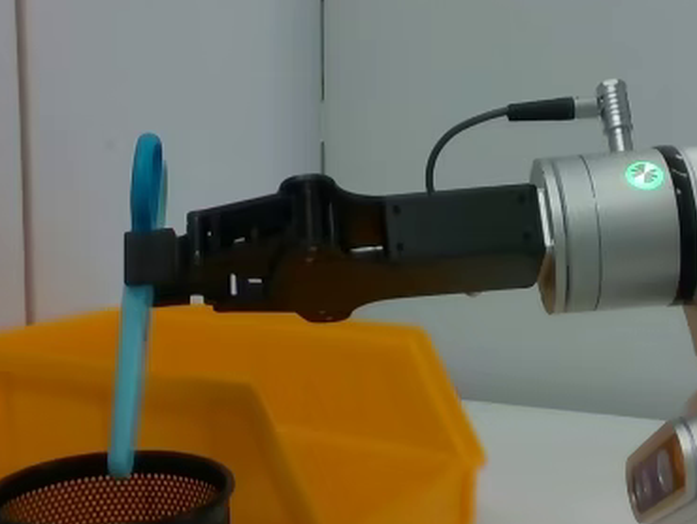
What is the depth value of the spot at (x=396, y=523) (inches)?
approx. 19.4 inches

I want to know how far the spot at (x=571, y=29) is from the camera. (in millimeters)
approx. 868 millimeters

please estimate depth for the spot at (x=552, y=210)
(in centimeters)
approx. 40.9 centimeters

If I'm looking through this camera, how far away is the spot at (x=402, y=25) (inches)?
approx. 36.3 inches

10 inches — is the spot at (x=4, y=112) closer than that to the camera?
no

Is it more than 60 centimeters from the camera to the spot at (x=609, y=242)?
no

